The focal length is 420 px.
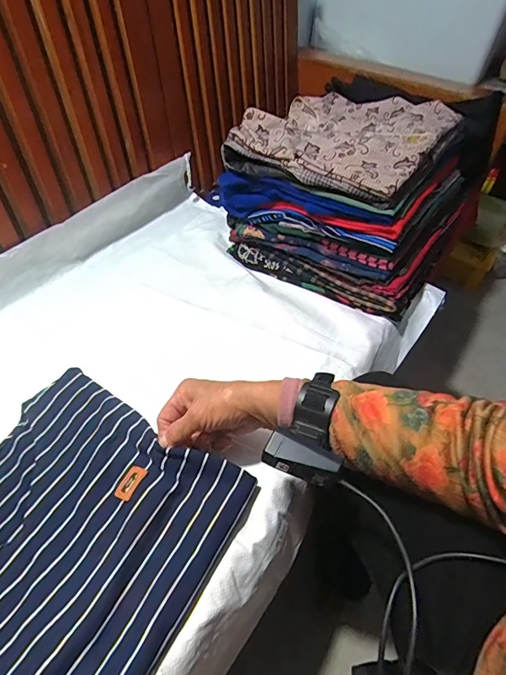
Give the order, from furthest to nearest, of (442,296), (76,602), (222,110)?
(222,110) → (442,296) → (76,602)

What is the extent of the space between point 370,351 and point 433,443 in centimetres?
24.9

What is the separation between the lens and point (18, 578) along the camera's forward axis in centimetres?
37.3

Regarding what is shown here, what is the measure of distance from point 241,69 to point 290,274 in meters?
0.514

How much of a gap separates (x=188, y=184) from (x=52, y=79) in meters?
0.288

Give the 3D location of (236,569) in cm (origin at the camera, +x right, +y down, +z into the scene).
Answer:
(-1.6, 22.1, 39.7)

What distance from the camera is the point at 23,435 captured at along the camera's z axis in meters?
0.466

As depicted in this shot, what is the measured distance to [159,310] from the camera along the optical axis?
0.646 meters

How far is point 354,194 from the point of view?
22.62 inches

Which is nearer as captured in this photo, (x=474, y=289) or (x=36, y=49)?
(x=36, y=49)

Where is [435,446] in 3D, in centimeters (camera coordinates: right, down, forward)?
(15.4, 9.1, 35.1)

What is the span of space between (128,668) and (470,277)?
130.1 centimetres

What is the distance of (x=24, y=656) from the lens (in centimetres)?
33.3

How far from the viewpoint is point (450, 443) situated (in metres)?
0.348

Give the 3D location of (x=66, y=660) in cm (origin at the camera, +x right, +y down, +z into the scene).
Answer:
(-14.6, 25.3, 32.6)

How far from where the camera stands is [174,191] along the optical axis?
84.1 centimetres

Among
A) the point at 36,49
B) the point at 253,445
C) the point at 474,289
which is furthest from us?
the point at 474,289

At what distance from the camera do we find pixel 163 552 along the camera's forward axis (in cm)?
38.7

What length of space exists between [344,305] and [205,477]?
367 mm

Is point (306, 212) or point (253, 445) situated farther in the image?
point (306, 212)

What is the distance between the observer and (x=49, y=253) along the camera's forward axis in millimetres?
645

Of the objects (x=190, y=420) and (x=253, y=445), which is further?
(x=253, y=445)

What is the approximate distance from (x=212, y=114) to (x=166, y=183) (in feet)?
0.654
